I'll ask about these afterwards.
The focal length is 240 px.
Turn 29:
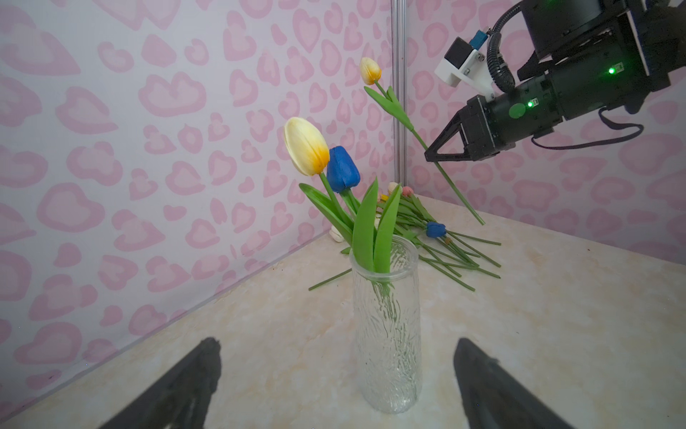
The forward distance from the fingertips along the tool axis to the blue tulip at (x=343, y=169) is 158 mm.
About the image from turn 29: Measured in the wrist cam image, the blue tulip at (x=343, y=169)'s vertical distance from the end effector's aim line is 22 mm up.
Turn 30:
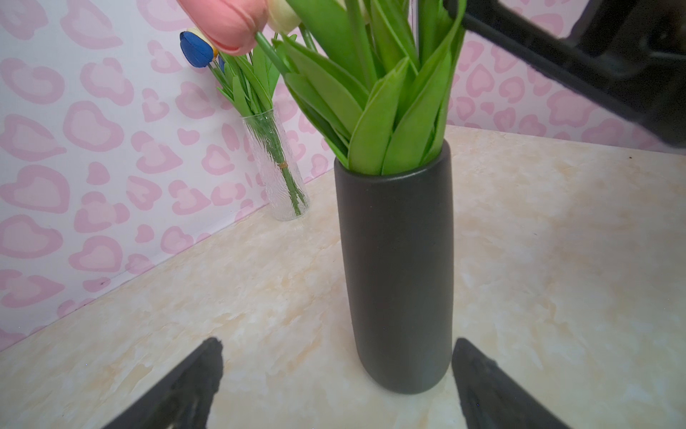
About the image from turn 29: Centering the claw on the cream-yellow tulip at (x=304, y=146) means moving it 20 mm to the left and 48 mm up.
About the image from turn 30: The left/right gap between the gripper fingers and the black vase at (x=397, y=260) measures 39 mm to the right.
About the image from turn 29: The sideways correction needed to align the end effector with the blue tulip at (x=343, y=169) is 12 mm to the right.
